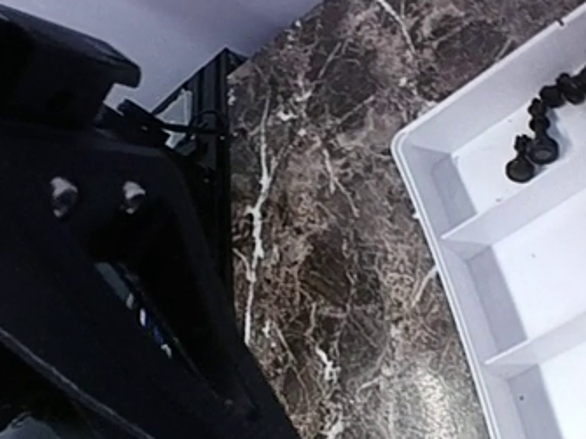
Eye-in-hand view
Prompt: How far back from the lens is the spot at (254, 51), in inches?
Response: 28 inches

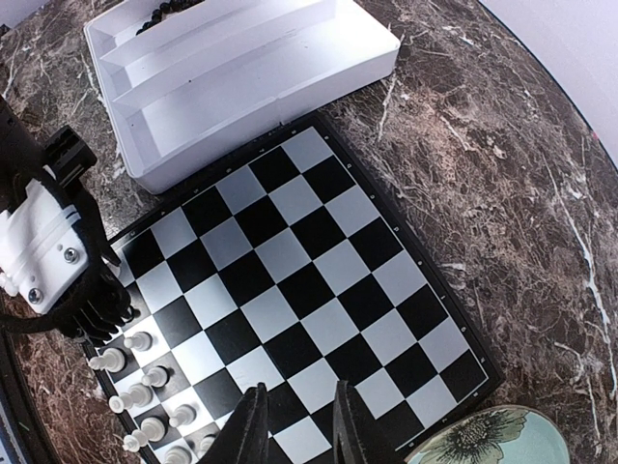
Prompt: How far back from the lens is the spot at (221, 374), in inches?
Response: 9 inches

